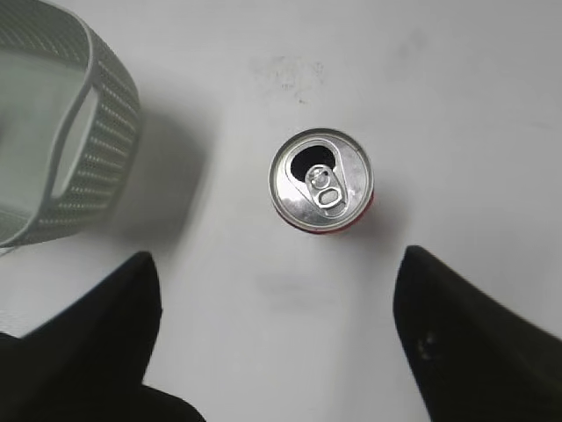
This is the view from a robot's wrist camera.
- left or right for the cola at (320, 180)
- I'm going with right.
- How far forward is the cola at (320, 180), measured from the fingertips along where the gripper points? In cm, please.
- Approximately 9.5 cm.
